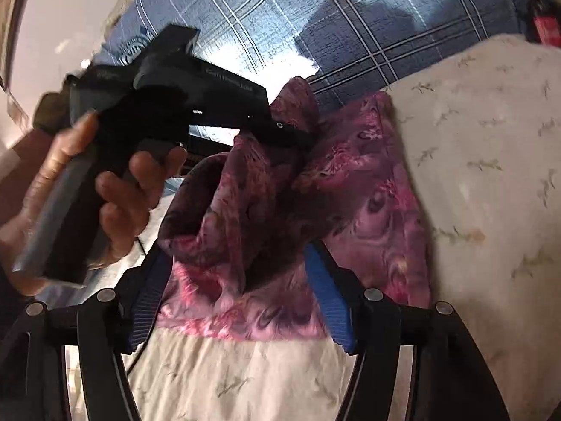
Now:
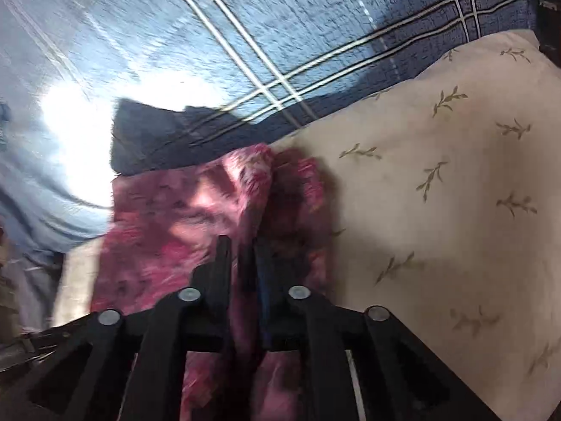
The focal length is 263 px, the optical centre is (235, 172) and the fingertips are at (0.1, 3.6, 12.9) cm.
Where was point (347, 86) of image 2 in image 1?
[414, 61]
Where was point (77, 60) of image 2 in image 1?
[252, 26]
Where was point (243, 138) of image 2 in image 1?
[356, 86]
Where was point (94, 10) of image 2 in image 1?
out of view
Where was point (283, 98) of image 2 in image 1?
[381, 63]
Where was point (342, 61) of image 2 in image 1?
[411, 45]
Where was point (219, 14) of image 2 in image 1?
[352, 13]
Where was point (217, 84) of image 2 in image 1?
[347, 49]
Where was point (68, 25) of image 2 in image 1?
[252, 2]
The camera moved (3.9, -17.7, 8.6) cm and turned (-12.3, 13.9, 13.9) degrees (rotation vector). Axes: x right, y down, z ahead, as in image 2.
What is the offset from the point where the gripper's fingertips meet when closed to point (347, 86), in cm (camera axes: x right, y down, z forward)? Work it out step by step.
In image 1: (414, 61)
Lens distortion: too large to triangulate
Depth by eye ≈ 16.4 cm
Right of the camera ≈ 7.7 cm
Down from the camera ≈ -6.0 cm
Offset = (right, down, depth) − fingertips = (7.7, -6.0, 16.4) − (0.1, 3.6, 12.9) = (7.6, -9.6, 3.5) cm
Would the fingertips close on that exact spot? no
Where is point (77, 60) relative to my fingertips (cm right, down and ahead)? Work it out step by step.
In image 1: (252, 26)
Lens distortion: too large to triangulate
Depth by eye ≈ 20.5 cm
Right of the camera ≈ -15.4 cm
Down from the camera ≈ -10.9 cm
Offset = (right, down, depth) − fingertips = (-15.4, -10.9, 20.5) − (0.1, 3.6, 12.9) = (-15.5, -14.5, 7.6) cm
Would the fingertips close on that exact spot? no
